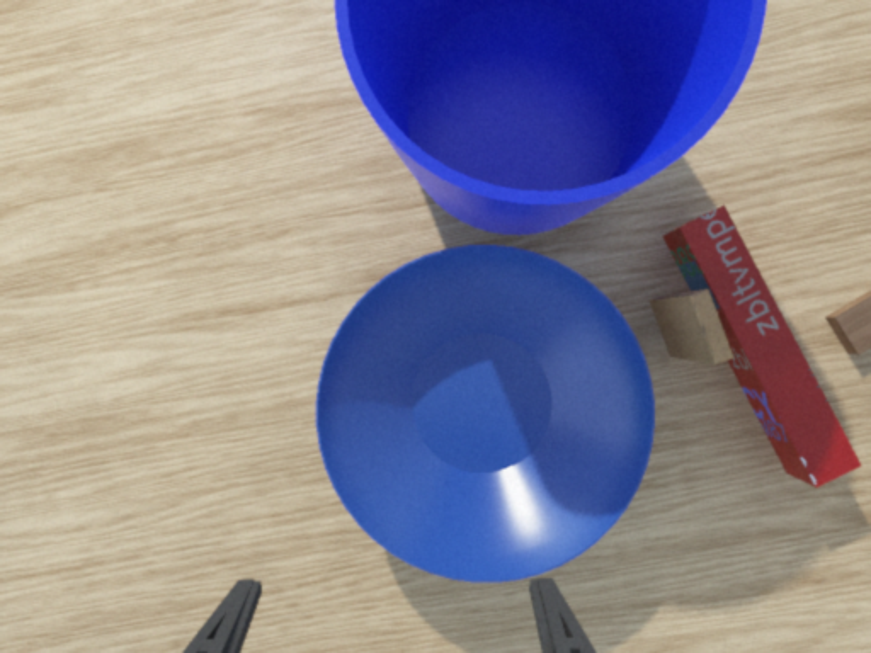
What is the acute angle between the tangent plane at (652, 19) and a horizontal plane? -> 86°.
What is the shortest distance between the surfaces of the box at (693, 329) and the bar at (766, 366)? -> 1.2 centimetres.
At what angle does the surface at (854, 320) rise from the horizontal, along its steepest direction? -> 0°.
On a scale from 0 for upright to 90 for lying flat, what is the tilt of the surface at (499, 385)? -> 90°.
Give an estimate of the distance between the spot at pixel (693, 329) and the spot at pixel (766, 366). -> 4.5 centimetres.
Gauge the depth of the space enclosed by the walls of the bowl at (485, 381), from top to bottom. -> 3.3 centimetres.
